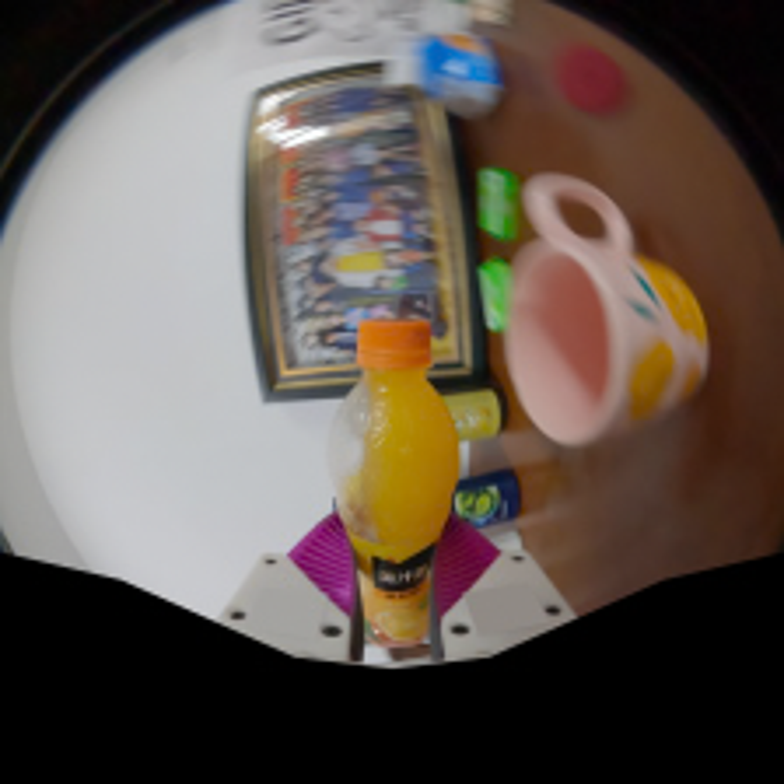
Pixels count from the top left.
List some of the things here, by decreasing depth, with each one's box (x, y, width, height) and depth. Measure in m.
framed group photo: [245, 66, 241, 333]; 0.385 m
yellow can: [444, 388, 60, 53]; 0.379 m
dark blue can: [455, 469, 67, 59]; 0.360 m
green packet: [480, 259, 31, 73]; 0.327 m
green packet: [480, 168, 42, 74]; 0.265 m
pink mug: [508, 175, 199, 273]; 0.146 m

